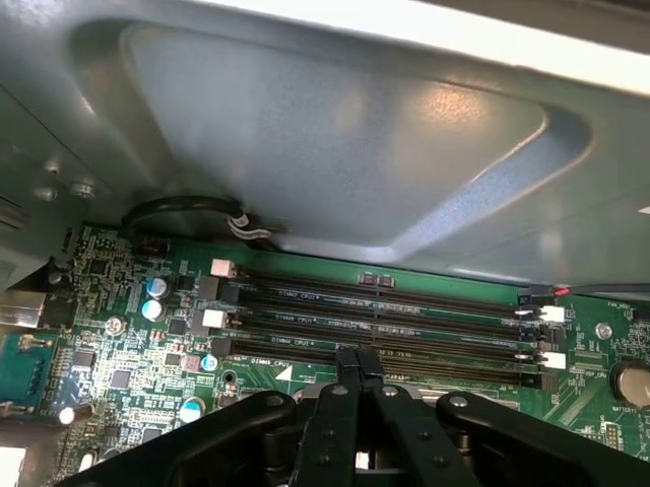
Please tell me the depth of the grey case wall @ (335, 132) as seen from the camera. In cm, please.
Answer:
8.6 cm
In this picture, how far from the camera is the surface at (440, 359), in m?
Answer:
0.180 m
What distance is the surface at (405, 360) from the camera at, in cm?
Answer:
17.8 cm
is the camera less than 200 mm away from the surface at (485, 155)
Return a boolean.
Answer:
true
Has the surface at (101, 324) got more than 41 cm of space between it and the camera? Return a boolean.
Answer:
false
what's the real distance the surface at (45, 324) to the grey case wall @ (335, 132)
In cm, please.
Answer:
13.0 cm
